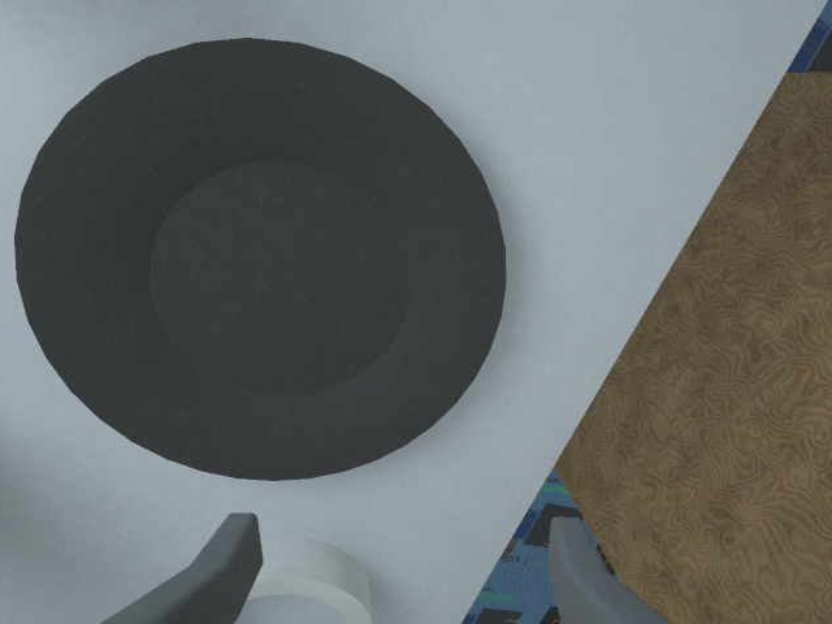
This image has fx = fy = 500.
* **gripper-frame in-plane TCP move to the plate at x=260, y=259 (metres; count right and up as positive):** -0.06, 0.05
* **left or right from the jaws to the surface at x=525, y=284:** right
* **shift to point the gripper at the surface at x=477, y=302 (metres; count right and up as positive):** 0.02, 0.03
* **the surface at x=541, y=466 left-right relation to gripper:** right
